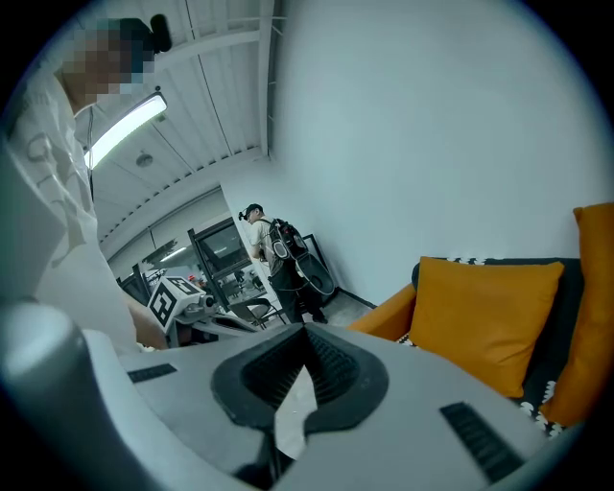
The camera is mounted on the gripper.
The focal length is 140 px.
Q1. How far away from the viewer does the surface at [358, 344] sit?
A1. 0.064 m.

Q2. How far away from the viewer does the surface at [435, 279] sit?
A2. 0.448 m.

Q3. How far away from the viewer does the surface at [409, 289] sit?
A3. 0.627 m.

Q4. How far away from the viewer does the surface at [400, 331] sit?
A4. 0.561 m.

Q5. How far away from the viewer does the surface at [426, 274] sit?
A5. 0.496 m.

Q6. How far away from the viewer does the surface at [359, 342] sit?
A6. 0.066 m.

